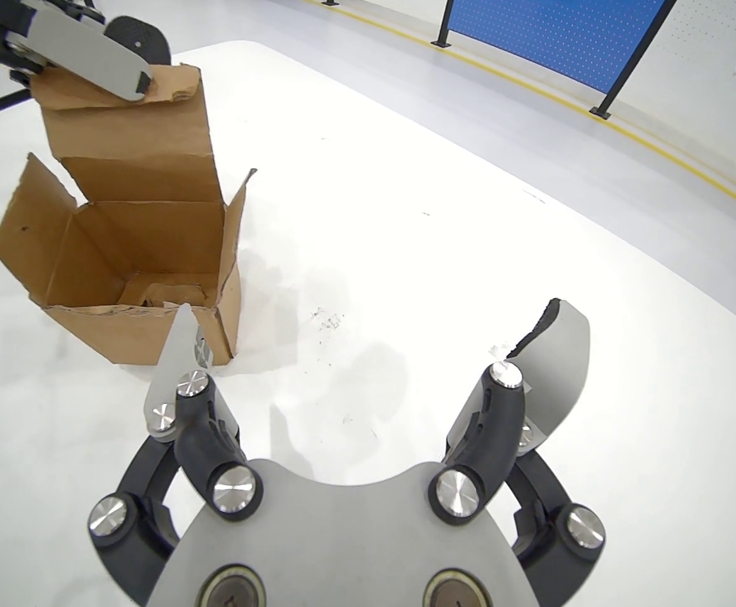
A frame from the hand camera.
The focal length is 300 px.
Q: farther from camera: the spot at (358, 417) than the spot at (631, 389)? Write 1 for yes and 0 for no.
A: 0
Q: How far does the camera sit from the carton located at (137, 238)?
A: Depth: 21.2 centimeters.
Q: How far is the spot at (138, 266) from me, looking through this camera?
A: The depth is 23.6 centimeters.
